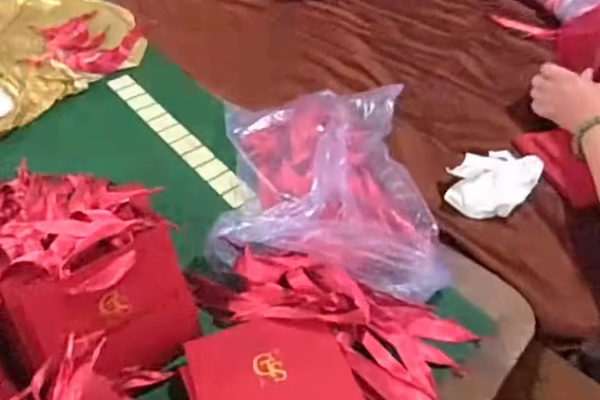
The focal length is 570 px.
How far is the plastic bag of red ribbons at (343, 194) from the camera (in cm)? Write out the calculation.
Endpoints: (208, 236), (439, 236)
Real size ≈ 29.0 cm
Size in pixels = 439 - 208 = 231 px
Depth = focal length × real size / size in pixels = 570 × 29.0 / 231 = 71.6 cm
